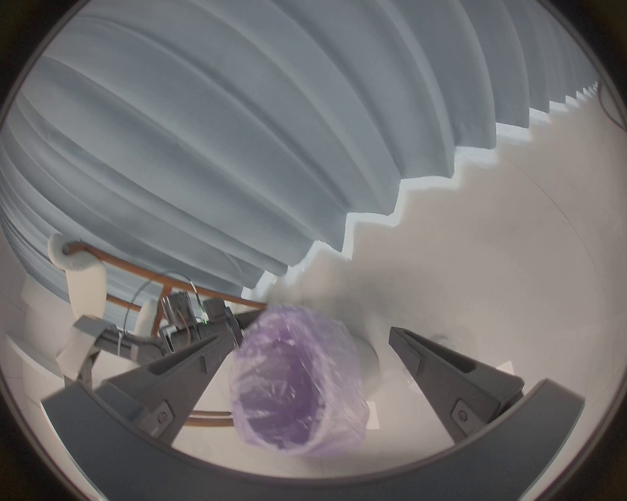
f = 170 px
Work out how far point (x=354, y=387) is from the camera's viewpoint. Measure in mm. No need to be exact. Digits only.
173
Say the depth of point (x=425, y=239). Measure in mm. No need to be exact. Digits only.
386
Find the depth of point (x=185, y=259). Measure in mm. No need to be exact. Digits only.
519
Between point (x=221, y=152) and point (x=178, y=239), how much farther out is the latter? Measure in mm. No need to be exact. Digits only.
216
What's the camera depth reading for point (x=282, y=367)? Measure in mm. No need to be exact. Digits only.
262
